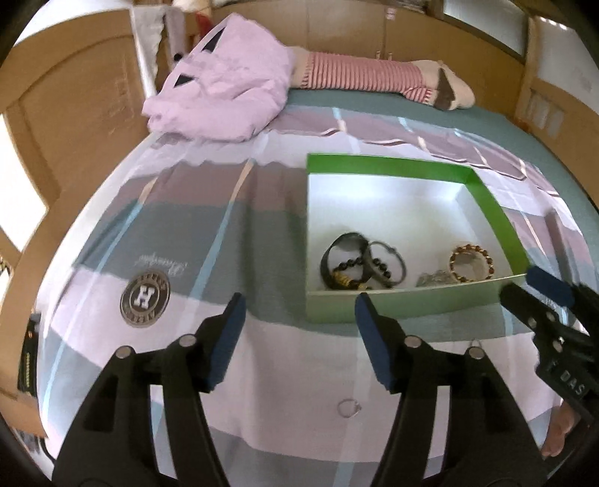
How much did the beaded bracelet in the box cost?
I can't tell what the bracelet cost from a photo.
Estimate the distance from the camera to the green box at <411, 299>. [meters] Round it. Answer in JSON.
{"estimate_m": 0.18}
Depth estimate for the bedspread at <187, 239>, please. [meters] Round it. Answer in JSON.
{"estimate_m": 0.30}
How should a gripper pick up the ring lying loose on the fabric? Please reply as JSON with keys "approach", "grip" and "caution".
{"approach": "from directly above, slowly", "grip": "pinch the band lightly with the fingertips", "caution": "avoid catching the fabric or bending the band"}
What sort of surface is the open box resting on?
A bed with a striped cover
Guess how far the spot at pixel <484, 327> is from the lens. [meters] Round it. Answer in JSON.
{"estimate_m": 0.20}
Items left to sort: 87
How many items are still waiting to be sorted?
87 items
